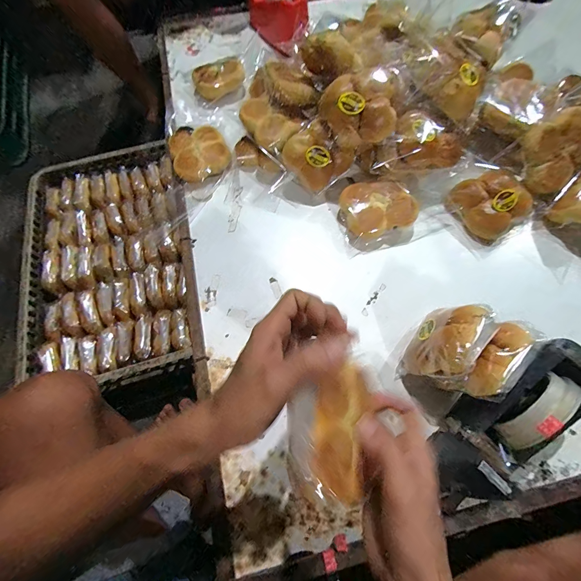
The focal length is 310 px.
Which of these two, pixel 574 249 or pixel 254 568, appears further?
pixel 574 249

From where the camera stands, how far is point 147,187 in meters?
0.81

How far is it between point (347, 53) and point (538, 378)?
527 millimetres

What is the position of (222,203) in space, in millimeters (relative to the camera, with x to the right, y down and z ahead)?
(-124, -159, 565)

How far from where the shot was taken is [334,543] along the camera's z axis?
1.169ft

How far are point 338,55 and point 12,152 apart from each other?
2.906 feet

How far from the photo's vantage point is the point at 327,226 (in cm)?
53.6

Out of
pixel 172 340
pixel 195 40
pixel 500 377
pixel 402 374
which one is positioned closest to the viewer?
pixel 500 377

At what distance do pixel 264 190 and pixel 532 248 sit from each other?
466mm

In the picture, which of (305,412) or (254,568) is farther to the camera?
(254,568)

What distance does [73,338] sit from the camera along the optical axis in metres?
0.66

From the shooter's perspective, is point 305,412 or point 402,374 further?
point 402,374

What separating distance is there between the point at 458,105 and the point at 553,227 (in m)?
0.25

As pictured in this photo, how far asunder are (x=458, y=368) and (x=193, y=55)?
0.89 meters

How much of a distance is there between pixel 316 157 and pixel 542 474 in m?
0.54

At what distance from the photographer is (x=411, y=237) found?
525 millimetres

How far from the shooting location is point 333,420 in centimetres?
22.5

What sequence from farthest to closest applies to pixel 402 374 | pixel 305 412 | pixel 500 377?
pixel 402 374
pixel 500 377
pixel 305 412

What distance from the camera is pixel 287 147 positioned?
0.53 metres

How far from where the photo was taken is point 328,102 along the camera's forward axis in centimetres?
48.3

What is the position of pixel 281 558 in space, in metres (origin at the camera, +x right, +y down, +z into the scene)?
(-0.011, 0.313, 0.360)

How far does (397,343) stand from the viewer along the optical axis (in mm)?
461

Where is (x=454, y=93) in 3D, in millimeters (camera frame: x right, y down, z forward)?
(248, -298, 467)
